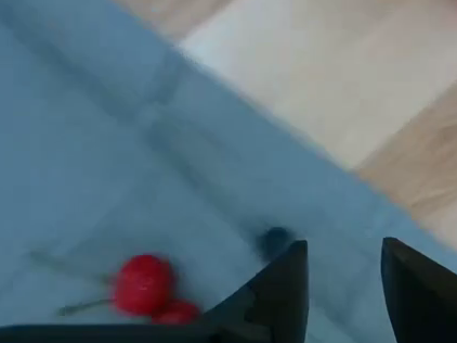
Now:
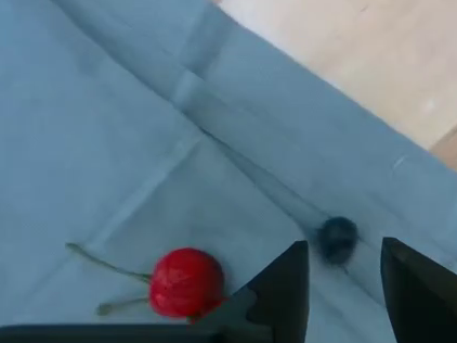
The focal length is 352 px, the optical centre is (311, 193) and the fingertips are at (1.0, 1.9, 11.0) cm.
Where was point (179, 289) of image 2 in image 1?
[139, 290]
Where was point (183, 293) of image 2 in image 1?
[143, 294]
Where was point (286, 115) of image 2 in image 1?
[234, 142]
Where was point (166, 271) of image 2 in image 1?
[128, 274]
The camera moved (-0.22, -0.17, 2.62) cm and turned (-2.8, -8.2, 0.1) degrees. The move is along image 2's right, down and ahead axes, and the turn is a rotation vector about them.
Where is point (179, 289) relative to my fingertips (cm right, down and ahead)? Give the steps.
In image 1: (139, 290)
Lens distortion: small
Without the rotation = (139, 290) rotated by (2.8, 8.2, -0.1) degrees = (199, 267)
Parallax in y = 267 - 289 = -22 px
Pixels from centre = 267 - 193 = 74 px
Depth = (focal length × move down - pixels from centre × move ahead) / parallax = (352 × (-0.17) - 74 × 2.62) / (-22) = (-59.84 - 193.88) / (-22) = -253.72 / (-22) = 11.5 cm
Right of the camera = (x - centre x) × depth / focal length = (179 - 311) × 11.5 / 352 = -4.3 cm
Down from the camera = (y - centre y) × depth / focal length = (289 - 193) × 11.5 / 352 = 3.1 cm
Offset = (right, down, depth) - fingertips = (-4.3, 3.1, 11.5) - (1.0, 1.9, 11.0) = (-5.3, 1.2, 0.5) cm
Is that point where the fingertips would close? no
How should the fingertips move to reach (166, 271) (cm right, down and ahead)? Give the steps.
In image 1: (128, 274)
Lens distortion: small
Without the rotation = (128, 274) rotated by (2.8, 8.2, -0.1) degrees = (189, 252)
Parallax in x = 189 - 166 = 23 px
Pixels from centre = 189 - 311 = -122 px
Depth = (focal length × move right - pixels from centre × move ahead) / parallax = (352 × (-0.22) - (-122) × 2.62) / 23 = (-77.44 - (-319.64)) / 23 = 242.2 / 23 = 10.5 cm
Right of the camera = (x - centre x) × depth / focal length = (166 - 311) × 10.5 / 352 = -4.3 cm
Down from the camera = (y - centre y) × depth / focal length = (271 - 193) × 10.5 / 352 = 2.3 cm
Offset = (right, down, depth) - fingertips = (-4.3, 2.3, 10.5) - (1.0, 1.9, 11.0) = (-5.3, 0.4, -0.5) cm
Is that point where the fingertips would close? no
